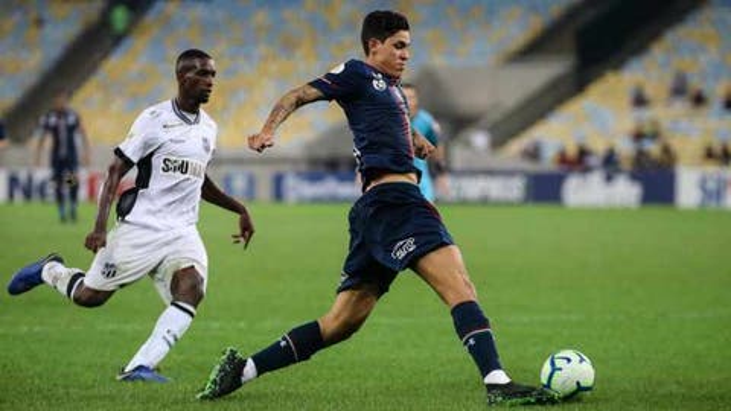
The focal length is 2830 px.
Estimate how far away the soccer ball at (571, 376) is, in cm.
1577.3
